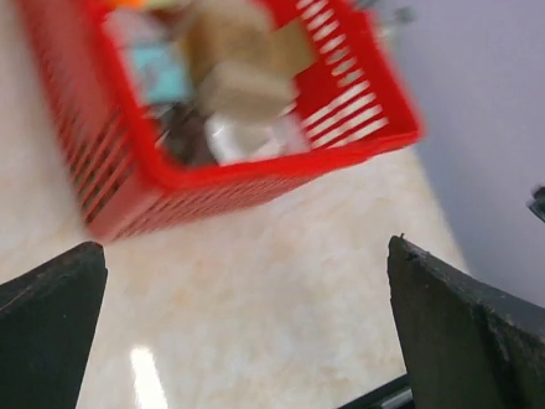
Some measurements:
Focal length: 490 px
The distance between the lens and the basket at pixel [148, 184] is 32 cm.
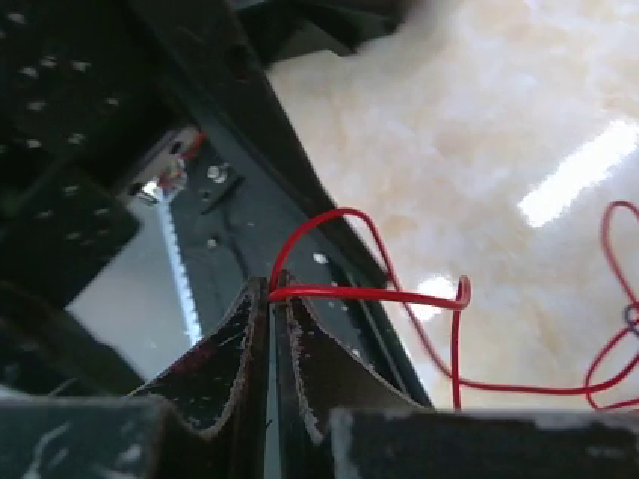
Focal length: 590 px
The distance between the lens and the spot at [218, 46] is 14 cm.
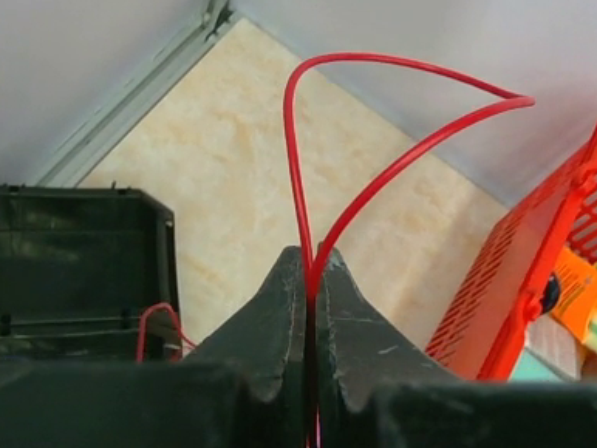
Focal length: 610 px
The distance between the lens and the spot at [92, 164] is 64 cm.
